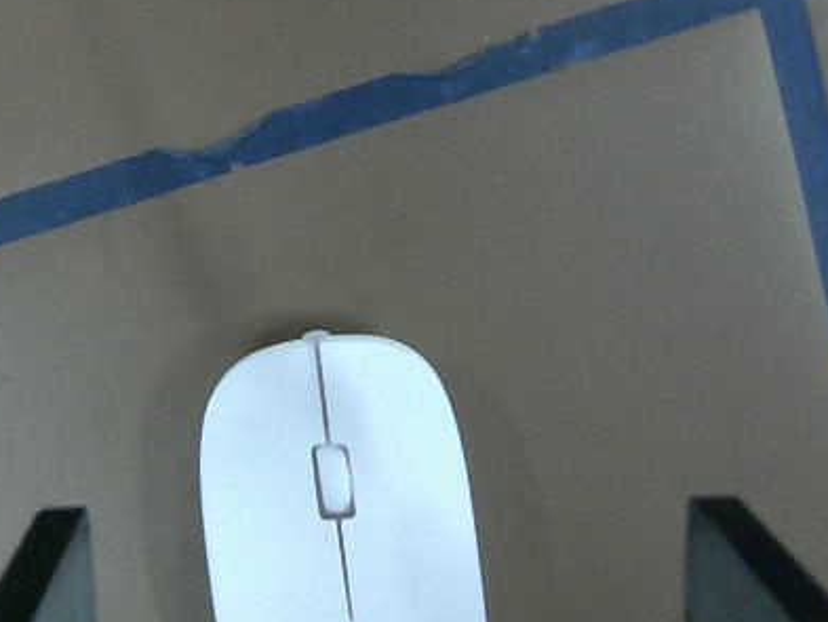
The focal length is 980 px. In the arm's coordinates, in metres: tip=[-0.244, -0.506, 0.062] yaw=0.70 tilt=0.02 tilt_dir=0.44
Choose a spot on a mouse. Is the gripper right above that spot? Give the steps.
Mouse: at (340, 538)
Spot straight below the gripper: (362, 422)
Error right in the image ~ -0.006 m
Error up in the image ~ -0.024 m
Image right, in the arm's axes = (cos(yaw), sin(yaw)) = (cos(0.70), sin(0.70)) = (0.765, 0.644)
Image up, in the arm's axes = (-sin(yaw), cos(yaw)) = (-0.644, 0.765)
Move = error right * image right + error up * image up = -0.006 * (0.765, 0.644) + (-0.024) * (-0.644, 0.765) = (0.011, -0.022) m
Goal = tip + move = (-0.244, -0.506) + (0.011, -0.022) = (-0.233, -0.528) m
Length of the move = sqrt(0.011**2 + (-0.022)**2) = 0.025 m
Lined up (within 0.02 m)? 0.025 >= 0.02, so no
